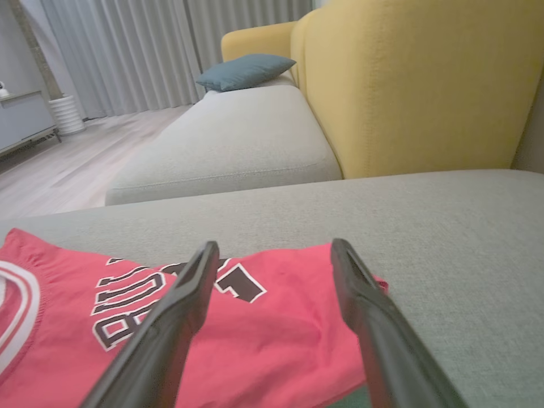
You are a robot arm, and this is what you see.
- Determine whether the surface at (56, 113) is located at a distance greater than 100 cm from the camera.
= Yep.
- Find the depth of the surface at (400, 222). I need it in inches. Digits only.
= 12.1
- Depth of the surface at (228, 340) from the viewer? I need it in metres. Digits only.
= 0.176
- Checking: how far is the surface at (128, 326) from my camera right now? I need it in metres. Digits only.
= 0.192
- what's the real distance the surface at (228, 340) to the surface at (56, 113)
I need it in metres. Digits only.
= 3.611
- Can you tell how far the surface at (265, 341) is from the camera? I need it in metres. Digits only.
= 0.173
